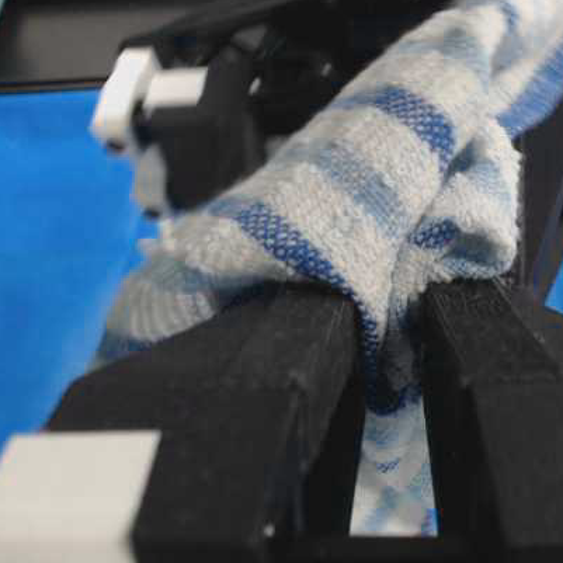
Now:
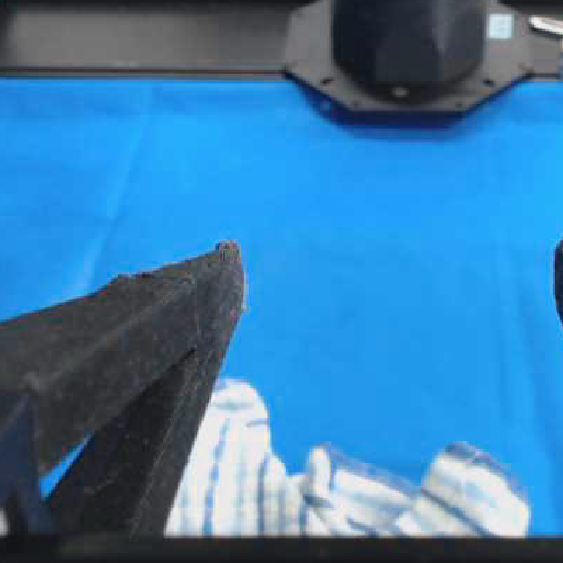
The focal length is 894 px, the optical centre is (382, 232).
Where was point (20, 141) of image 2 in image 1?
[30, 162]
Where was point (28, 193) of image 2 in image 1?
[41, 219]
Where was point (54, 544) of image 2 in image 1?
on the gripper
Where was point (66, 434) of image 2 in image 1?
on the gripper
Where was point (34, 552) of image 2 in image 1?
on the gripper
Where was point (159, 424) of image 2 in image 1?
on the gripper
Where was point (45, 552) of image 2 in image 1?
on the gripper
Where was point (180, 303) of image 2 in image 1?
on the gripper
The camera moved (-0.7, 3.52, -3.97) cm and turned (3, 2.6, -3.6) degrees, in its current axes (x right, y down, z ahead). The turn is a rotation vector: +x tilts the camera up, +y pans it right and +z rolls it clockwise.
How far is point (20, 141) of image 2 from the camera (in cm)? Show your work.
In image 1: (30, 162)
Lens distortion: small
With the camera's turn undone = (30, 162) rotated by (-3, -2.6, 3.6) degrees = (-13, 184)
Shift in y = 184 − 141 = 43 px
Pixels from centre = 184 − 232 = -48 px
Depth = (focal length × move down − pixels from centre × move ahead) / shift = (894 × 3.52 − (-48) × (-3.97)) / 43 = (3146.88 − 190.56) / 43 = 2956.32 / 43 = 68.8 cm
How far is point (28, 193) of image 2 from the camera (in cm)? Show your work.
In image 1: (41, 219)
Lens distortion: small
With the camera's turn undone = (41, 219) rotated by (-3, -2.6, 3.6) degrees = (-6, 243)
Shift in y = 243 − 193 = 50 px
Pixels from centre = 243 − 232 = 11 px
Depth = (focal length × move down − pixels from centre × move ahead) / shift = (894 × 3.52 − 11 × (-3.97)) / 50 = (3146.88 − (-43.67)) / 50 = 3190.55 / 50 = 63.8 cm
